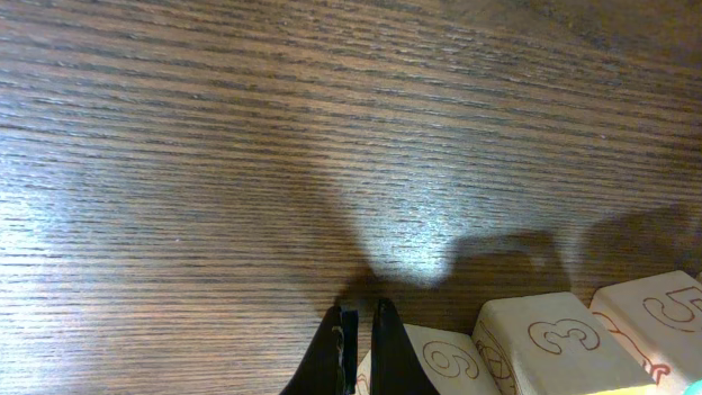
<question>Pixel (461,260) is less than 9 inches from camera, true? (yes/no)</question>
<answer>yes</answer>
<question>Pixel (449,140) is less than 2 inches from camera, true? (yes/no)</question>
<answer>no</answer>
<question>Pixel (604,317) is less than 3 inches from camera, true? (yes/no)</question>
<answer>no</answer>
<question>Pixel (560,66) is less than 1.8 inches from camera, true? (yes/no)</question>
<answer>no</answer>
<question>Pixel (507,164) is less than 1 inch from camera, true? (yes/no)</question>
<answer>no</answer>
<question>Pixel (494,342) is less than 3 inches from camera, true? (yes/no)</question>
<answer>no</answer>
<question>Pixel (128,250) — depth?</question>
<answer>I'd estimate 3 inches.</answer>
